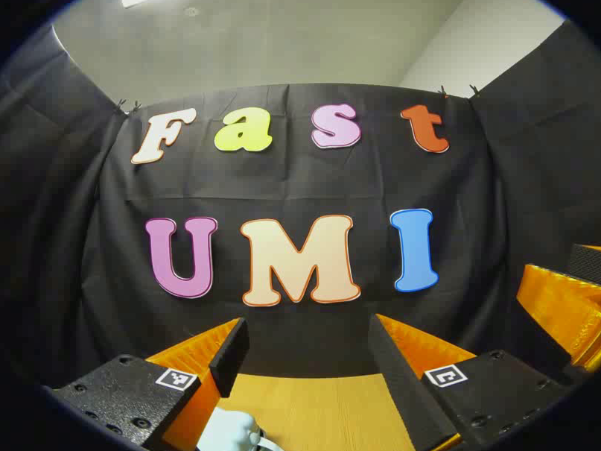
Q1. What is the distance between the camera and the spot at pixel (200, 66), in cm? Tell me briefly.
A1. The spot at pixel (200, 66) sits 185.9 centimetres from the camera.

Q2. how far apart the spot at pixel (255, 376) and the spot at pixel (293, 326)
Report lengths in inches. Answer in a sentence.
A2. The direct distance between the spot at pixel (255, 376) and the spot at pixel (293, 326) works out to 11.0 inches.

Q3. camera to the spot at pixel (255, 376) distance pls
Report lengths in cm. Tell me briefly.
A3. The depth of the spot at pixel (255, 376) is 66.4 centimetres.

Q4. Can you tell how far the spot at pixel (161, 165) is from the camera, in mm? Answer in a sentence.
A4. The range from the camera to the spot at pixel (161, 165) is 870 millimetres.

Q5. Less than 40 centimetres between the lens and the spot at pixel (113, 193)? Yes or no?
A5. No

